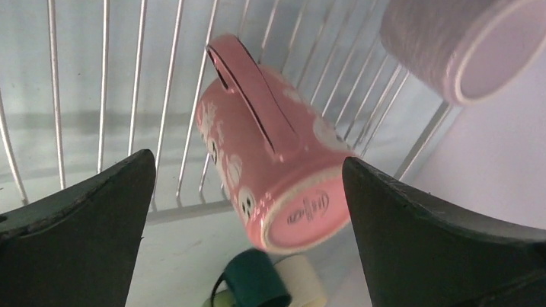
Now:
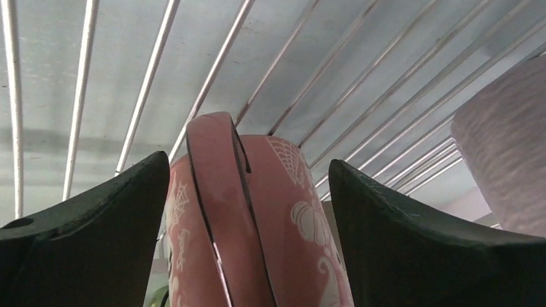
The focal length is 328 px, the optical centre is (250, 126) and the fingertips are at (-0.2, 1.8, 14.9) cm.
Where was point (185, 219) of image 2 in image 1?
[220, 112]
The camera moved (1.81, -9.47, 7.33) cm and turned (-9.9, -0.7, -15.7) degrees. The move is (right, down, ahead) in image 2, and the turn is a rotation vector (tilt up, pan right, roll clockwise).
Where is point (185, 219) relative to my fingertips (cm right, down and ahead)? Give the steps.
Same point in image 1: (220, 112)
Lens distortion: small
With the camera's turn undone = (220, 112) rotated by (9.9, 0.7, 15.7) degrees = (236, 48)
Disparity in y = 48 - 219 = -171 px
Pixels from centre = 48 - 126 = -78 px
Depth = (focal length * move down - pixels from centre * move ahead) / disparity = (328 * (-9.47) - (-78) * 7.33) / (-171) = (-3106.16 - (-571.74)) / (-171) = -2534.42 / (-171) = 14.8 cm
Right of the camera = (x - centre x) * depth / focal length = (185 - 250) * 14.8 / 328 = -2.9 cm
Down from the camera = (y - centre y) * depth / focal length = (219 - 126) * 14.8 / 328 = 4.2 cm
From the fingertips = (right, down, depth) - fingertips = (-2.9, 4.2, 14.8) - (-0.2, 1.8, 14.9) = (-2.7, 2.4, -0.1) cm
Between the fingers? maybe
